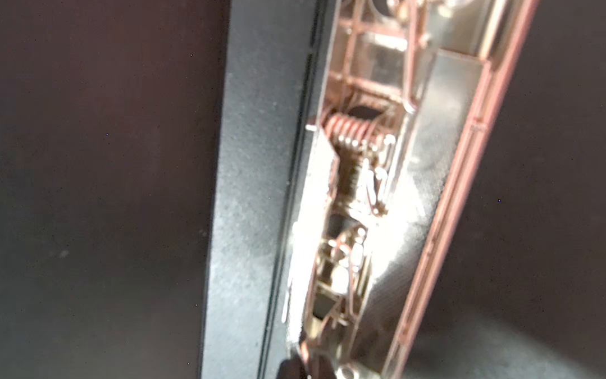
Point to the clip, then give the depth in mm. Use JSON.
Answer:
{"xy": [395, 154], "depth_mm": 74}

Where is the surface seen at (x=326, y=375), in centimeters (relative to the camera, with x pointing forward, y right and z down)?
(8.7, 0.5, 3.8)

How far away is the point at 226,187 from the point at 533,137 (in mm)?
69

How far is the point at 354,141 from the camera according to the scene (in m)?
0.076

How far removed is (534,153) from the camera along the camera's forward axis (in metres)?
0.068

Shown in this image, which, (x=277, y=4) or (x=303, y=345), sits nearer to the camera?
(x=277, y=4)

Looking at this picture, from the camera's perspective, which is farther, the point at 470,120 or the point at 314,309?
the point at 314,309

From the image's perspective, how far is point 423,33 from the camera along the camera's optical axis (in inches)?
2.57

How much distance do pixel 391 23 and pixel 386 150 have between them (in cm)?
2.2

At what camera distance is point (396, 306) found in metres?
0.087

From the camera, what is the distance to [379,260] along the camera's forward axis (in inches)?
3.31

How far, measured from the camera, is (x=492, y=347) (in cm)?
8.4

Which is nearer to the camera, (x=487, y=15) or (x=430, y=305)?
(x=487, y=15)

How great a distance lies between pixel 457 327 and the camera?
0.086 metres

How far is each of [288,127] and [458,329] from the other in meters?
0.057

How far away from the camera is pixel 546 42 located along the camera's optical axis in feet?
0.200

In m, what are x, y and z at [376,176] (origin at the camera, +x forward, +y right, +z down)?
(0.078, 0.015, -0.003)

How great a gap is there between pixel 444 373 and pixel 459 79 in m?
0.064
